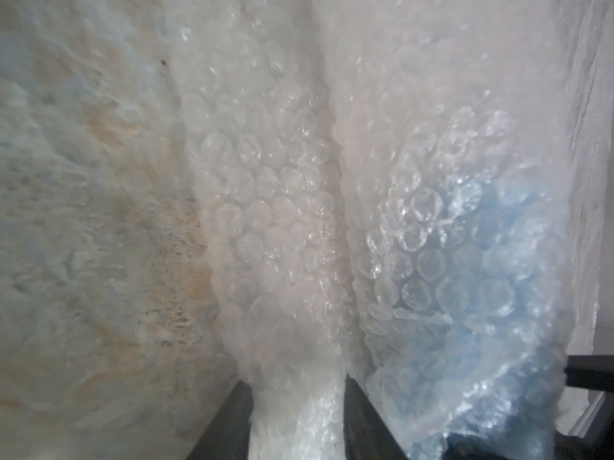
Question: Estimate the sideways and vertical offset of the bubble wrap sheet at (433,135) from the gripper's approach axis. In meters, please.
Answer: right 0.037 metres, up 0.079 metres

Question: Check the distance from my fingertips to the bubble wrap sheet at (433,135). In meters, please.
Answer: approximately 0.089 metres

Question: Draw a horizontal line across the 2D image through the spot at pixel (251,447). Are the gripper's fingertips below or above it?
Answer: above

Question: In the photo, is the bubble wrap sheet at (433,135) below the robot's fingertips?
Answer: no

